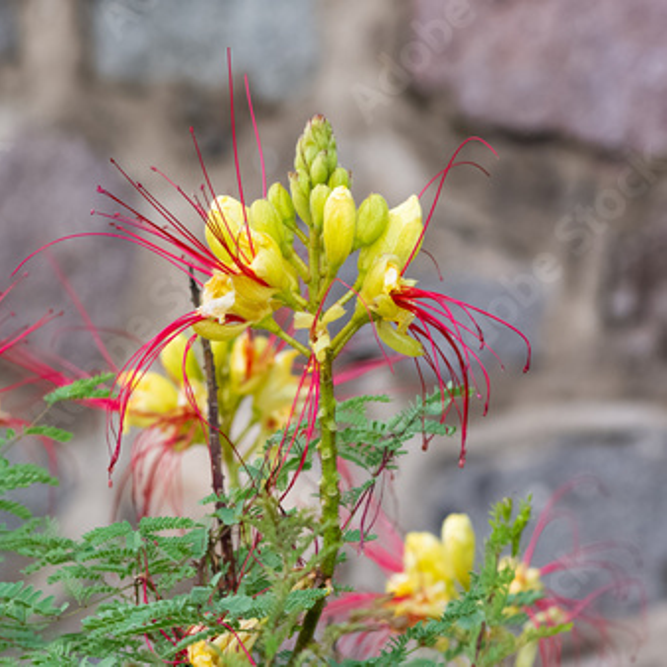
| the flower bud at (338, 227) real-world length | 1.0 inches |
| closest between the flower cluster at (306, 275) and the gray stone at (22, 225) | The flower cluster |
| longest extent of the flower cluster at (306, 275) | 4.9 inches |
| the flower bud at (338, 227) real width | 0.4 inches |
